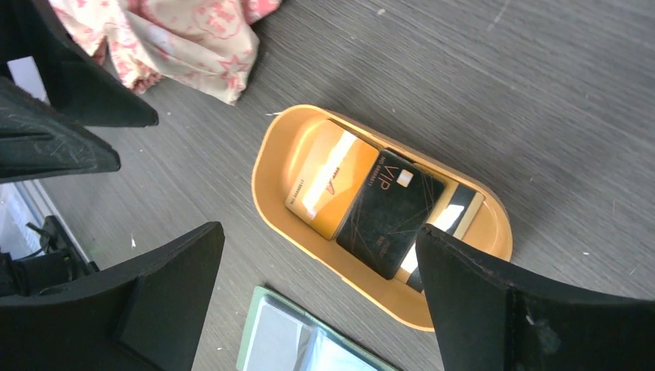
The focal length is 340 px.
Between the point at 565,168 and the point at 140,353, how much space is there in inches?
9.18

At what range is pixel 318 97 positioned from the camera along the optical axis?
0.285m

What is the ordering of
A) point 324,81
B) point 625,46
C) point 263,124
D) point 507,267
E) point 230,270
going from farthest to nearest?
point 230,270, point 263,124, point 324,81, point 625,46, point 507,267

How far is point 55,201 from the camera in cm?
56.5

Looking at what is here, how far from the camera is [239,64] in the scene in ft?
0.931

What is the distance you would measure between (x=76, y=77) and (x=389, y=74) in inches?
9.09

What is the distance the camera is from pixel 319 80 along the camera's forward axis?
0.930 ft

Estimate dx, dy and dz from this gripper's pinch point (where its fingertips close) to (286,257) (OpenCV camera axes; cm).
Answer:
(-3.2, 4.7, 16.8)

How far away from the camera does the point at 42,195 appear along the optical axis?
0.585 m

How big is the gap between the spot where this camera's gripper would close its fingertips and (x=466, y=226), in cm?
12.6

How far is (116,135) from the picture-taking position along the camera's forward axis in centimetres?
45.0

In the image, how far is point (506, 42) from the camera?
0.212 meters

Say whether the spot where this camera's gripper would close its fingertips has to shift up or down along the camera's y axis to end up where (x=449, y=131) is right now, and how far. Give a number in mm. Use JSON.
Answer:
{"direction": "up", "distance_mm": 59}

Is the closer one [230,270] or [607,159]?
[607,159]

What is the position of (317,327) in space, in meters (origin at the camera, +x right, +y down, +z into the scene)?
(-0.006, 0.123, 0.297)

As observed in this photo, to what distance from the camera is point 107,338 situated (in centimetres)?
7.1

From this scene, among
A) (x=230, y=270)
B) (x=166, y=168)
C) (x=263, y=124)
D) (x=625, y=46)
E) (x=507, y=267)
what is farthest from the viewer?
(x=166, y=168)

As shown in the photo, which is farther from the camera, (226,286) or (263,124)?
(226,286)

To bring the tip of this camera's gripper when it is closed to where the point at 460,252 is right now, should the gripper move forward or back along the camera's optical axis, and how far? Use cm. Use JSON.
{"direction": "back", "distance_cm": 4.5}

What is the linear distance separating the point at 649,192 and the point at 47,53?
15.31 inches

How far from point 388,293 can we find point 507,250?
84 mm

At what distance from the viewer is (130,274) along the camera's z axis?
0.086m

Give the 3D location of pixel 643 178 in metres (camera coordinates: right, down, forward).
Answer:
(0.178, -0.006, 0.184)

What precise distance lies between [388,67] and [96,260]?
51.2 cm

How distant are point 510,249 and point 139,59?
38.5 cm

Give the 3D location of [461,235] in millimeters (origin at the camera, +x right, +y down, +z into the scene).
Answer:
(95, 31, 228)

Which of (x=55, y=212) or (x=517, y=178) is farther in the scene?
(x=55, y=212)
